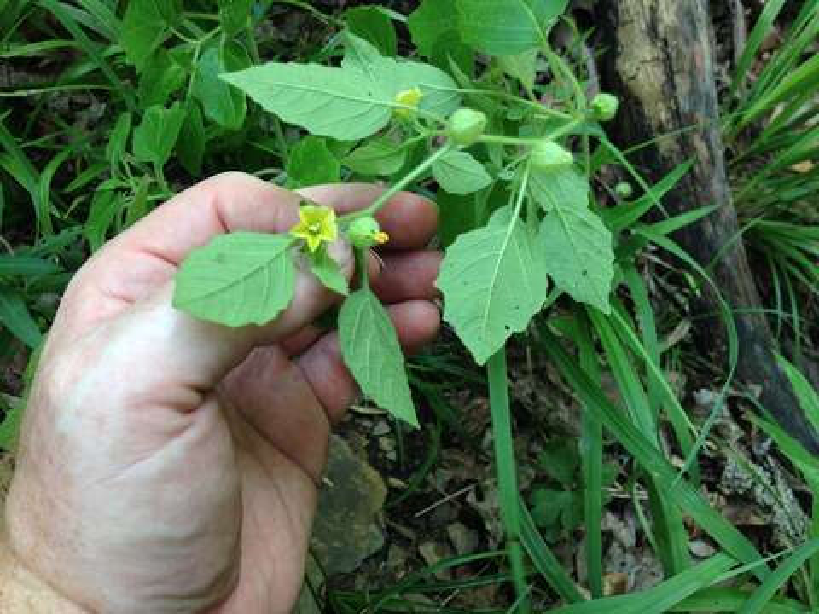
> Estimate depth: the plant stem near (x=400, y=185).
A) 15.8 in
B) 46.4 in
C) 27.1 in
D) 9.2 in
A
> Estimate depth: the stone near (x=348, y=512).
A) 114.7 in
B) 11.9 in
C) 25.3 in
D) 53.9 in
C
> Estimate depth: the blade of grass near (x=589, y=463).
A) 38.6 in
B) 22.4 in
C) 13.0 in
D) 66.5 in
B
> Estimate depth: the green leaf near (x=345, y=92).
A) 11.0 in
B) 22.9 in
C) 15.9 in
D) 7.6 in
C
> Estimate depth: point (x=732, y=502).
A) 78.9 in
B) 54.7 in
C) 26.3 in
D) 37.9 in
C
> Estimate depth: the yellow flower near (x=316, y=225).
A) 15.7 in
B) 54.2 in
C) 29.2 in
A
